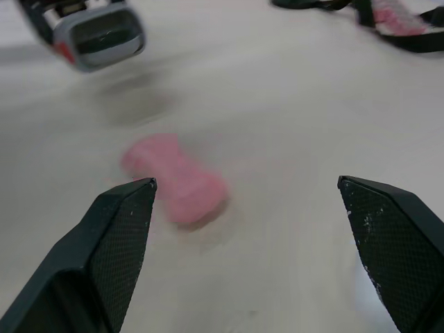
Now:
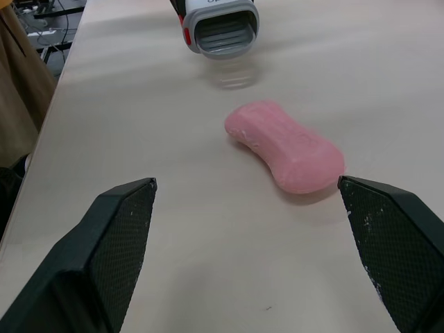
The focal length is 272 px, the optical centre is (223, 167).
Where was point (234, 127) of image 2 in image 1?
[130, 162]
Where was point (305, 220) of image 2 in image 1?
[194, 246]
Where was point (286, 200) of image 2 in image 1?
[180, 228]
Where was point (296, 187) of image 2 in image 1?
[184, 218]
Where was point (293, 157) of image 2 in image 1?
[180, 192]
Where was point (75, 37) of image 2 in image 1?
out of view
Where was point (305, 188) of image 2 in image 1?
[191, 218]
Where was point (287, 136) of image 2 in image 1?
[177, 171]
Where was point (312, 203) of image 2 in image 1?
[202, 229]
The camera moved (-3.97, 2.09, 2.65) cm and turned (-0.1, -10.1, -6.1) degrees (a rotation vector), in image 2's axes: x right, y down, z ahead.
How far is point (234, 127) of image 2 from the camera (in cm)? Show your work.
In image 1: (130, 162)
Lens distortion: small
Without the rotation = (130, 162) rotated by (0.1, 10.1, 6.1) degrees = (182, 155)
Shift in x = 182 - 234 = -52 px
Pixels from centre = 182 - 223 = -41 px
Depth = (focal length * move right - pixels from centre * move ahead) / shift = (272 * (-3.97) - (-41) * 2.65) / (-52) = (-1079.84 - (-108.65)) / (-52) = -971.19 / (-52) = 18.7 cm
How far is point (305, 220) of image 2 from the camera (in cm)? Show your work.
In image 1: (194, 246)
Lens distortion: small
Without the rotation = (194, 246) rotated by (0.1, 10.1, 6.1) degrees = (234, 244)
Shift in x = 234 - 305 = -71 px
Pixels from centre = 234 - 223 = 11 px
Depth = (focal length * move right - pixels from centre * move ahead) / shift = (272 * (-3.97) - 11 * 2.65) / (-71) = (-1079.84 - 29.15) / (-71) = -1108.99 / (-71) = 15.6 cm
